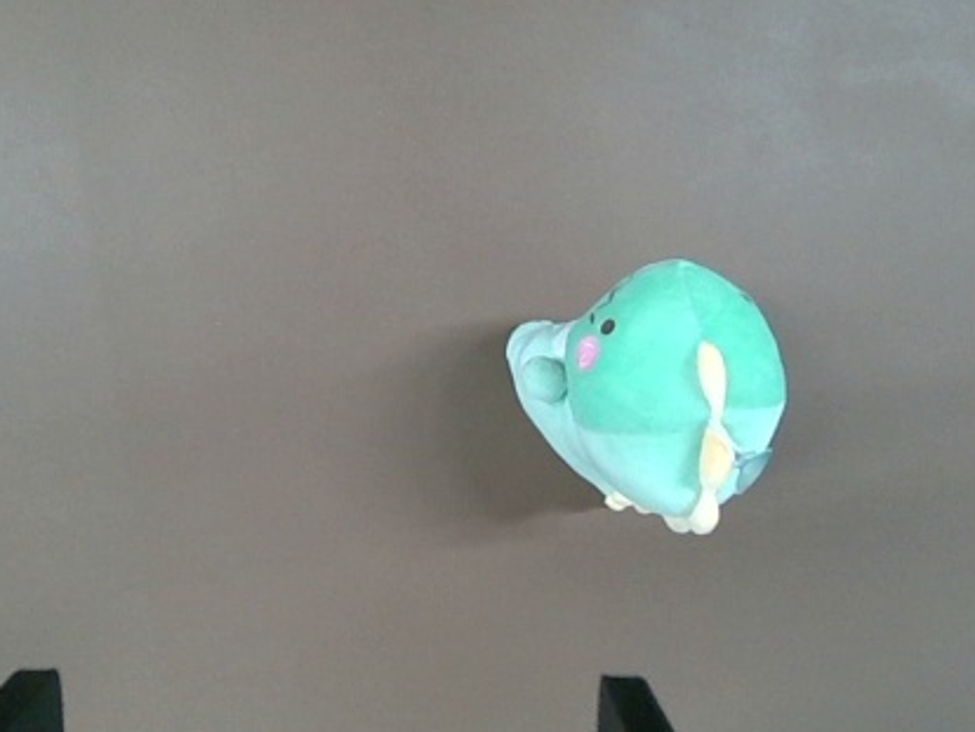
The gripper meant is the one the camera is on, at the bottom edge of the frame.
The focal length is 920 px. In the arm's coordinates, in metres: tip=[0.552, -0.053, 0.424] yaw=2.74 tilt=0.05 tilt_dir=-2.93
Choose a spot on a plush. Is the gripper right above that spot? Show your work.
Plush: pixel (658, 391)
Going straight down, the gripper lands at: (350, 401)
Offset right in the picture ≈ 0.142 m
Offset up in the picture ≈ 0.023 m
Picture right, in the arm's axes = (cos(yaw), sin(yaw)) = (cos(2.74), sin(2.74)) = (-0.920, 0.391)
Picture up, in the arm's axes = (-sin(yaw), cos(yaw)) = (-0.391, -0.920)
Move = offset right × picture right + offset up × picture up = 0.142 × (-0.920, 0.391) + 0.023 × (-0.391, -0.920) = (-0.140, 0.034) m
New position = tip + move = (0.552, -0.053) + (-0.140, 0.034) = (0.412, -0.019) m
Length of the move = √((-0.140)² + 0.034²) = 0.144 m
Lined up (within 0.02 m)? 0.144 ≥ 0.02, so no
